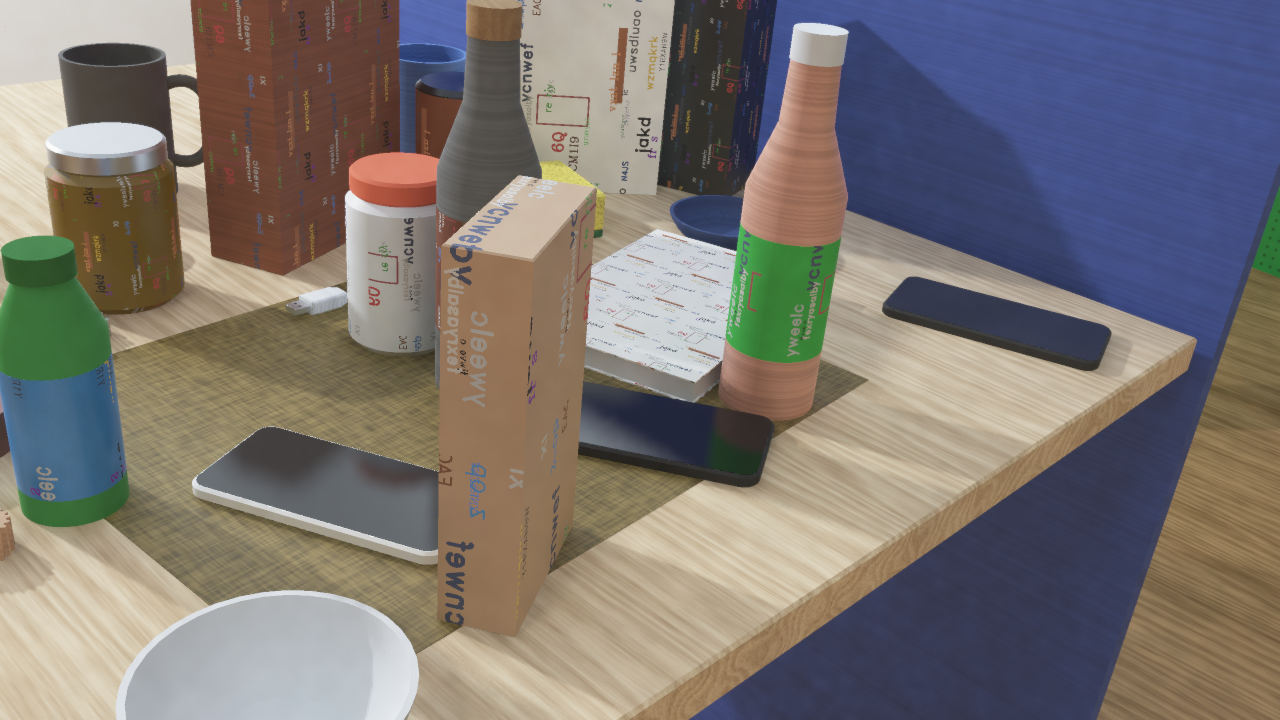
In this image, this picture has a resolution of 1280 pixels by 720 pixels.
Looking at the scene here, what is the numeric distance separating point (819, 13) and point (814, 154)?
18.29 inches

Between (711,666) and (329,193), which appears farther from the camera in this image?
(329,193)

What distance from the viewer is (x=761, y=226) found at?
0.689 metres

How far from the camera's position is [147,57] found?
38.23 inches

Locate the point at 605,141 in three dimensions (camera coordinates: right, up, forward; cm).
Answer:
(-3.0, 19.3, 106.1)

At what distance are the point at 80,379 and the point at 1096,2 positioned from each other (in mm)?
755

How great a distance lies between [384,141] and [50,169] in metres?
0.258

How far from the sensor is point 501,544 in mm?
518

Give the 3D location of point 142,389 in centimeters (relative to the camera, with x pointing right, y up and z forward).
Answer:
(-29.2, -1.7, 70.6)

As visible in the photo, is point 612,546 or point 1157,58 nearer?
point 612,546

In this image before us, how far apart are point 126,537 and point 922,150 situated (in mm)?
734

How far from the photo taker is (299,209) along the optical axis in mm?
863

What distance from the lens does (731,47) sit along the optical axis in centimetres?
103.2

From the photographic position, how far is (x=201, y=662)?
0.479 metres

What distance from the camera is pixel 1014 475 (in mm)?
731

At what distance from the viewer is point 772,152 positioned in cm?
68.1

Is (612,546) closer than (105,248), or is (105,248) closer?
(612,546)
